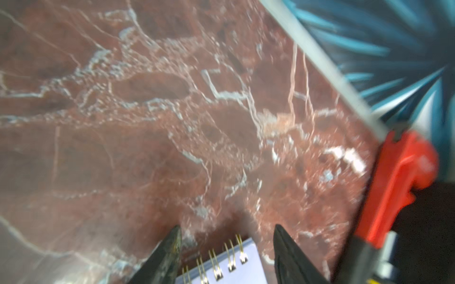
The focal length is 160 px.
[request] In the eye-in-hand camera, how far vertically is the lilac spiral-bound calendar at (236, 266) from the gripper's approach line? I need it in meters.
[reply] down 0.020 metres
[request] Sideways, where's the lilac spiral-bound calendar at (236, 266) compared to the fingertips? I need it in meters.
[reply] right 0.005 metres
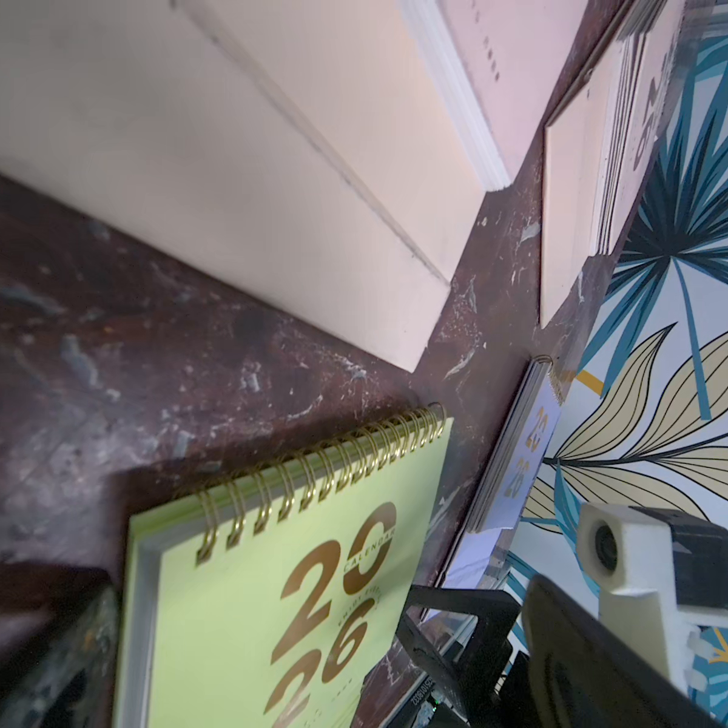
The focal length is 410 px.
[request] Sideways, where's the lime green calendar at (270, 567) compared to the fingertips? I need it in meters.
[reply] left 0.014 metres
